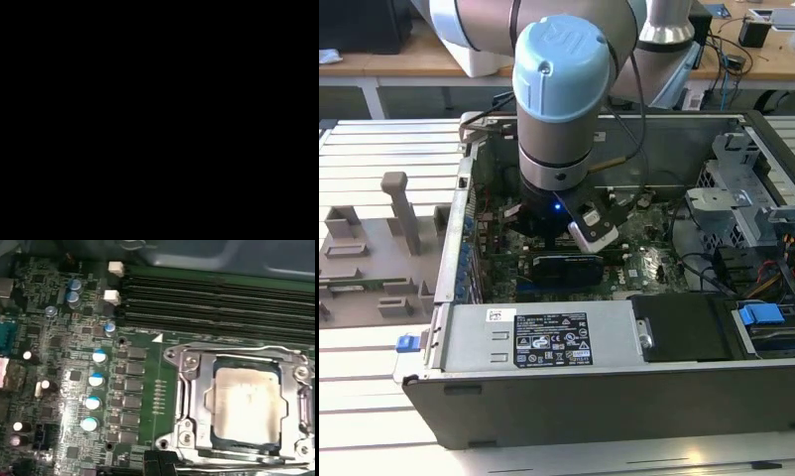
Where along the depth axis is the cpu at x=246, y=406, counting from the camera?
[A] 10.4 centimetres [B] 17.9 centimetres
[B]
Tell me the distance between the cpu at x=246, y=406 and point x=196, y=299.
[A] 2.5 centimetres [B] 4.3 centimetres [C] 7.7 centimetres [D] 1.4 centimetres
[C]
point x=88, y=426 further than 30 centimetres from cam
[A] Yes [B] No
[B]
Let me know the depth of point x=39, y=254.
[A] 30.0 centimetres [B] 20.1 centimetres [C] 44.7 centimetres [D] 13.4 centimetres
[B]
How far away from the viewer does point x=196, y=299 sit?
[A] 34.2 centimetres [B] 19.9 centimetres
[B]
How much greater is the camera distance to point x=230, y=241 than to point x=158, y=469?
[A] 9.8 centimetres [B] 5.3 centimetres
[B]
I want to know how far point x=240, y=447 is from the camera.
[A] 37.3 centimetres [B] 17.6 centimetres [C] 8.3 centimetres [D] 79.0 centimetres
[B]
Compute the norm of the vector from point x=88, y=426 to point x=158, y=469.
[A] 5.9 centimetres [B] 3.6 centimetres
[A]
